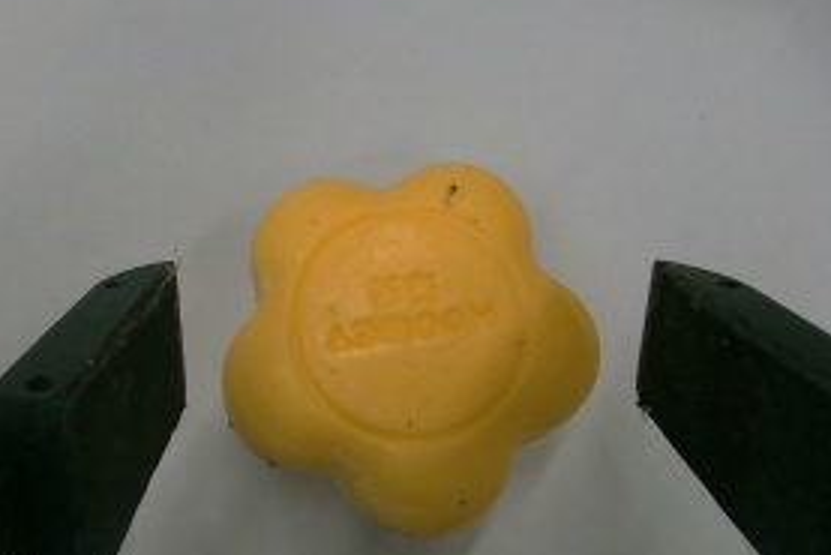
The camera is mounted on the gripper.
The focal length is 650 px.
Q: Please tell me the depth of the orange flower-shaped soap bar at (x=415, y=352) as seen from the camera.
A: Roughly 103 mm.
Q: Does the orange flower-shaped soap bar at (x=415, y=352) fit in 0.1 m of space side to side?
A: Yes
